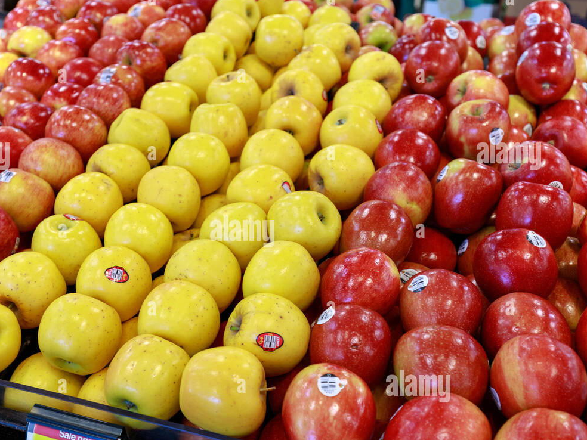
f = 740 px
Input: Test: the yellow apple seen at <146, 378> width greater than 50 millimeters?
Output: yes
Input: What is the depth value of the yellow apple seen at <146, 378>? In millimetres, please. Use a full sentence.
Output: Along the camera's viewing axis, the yellow apple seen at <146, 378> is 619 millimeters out.
